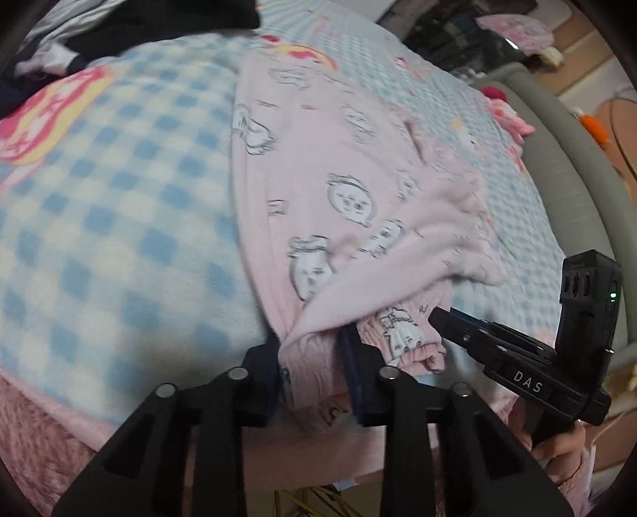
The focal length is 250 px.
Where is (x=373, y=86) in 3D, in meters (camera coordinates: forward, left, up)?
(0.305, -0.097, 0.282)

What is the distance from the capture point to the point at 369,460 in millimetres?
104

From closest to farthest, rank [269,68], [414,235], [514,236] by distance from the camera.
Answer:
[414,235]
[269,68]
[514,236]

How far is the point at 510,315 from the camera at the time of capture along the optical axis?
0.250m

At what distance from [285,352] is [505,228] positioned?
477mm

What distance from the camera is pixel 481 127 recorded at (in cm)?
53.5

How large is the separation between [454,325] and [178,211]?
0.172m

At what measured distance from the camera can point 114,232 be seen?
0.253ft

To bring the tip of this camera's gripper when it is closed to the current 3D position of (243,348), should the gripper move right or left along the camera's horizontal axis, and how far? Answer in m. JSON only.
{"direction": "left", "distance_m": 0.028}

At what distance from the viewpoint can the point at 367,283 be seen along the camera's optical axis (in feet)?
0.386

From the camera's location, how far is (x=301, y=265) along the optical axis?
120 millimetres

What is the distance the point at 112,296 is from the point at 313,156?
14.3 centimetres

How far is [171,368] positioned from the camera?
0.075 meters

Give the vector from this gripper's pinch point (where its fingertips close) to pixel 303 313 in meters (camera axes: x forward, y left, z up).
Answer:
(-0.027, 0.004, 0.013)

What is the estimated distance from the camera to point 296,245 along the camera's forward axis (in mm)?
124

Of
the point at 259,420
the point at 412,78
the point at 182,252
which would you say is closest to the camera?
the point at 259,420

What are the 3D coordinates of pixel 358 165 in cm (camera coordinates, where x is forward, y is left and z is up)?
(17.8, -3.6, 7.7)

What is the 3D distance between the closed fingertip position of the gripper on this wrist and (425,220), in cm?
11.5

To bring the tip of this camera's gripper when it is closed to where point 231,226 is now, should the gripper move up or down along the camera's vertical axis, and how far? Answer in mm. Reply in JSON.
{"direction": "up", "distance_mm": 52}

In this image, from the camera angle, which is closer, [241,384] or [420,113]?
[241,384]

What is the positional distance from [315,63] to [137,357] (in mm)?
351

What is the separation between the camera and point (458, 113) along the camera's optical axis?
51.7 cm

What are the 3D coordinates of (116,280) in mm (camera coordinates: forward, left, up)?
(72, 76, -7)

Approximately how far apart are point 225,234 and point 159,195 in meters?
0.038

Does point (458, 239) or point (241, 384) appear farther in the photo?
point (458, 239)

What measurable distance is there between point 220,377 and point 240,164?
0.109m

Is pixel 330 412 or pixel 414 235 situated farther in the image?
pixel 414 235
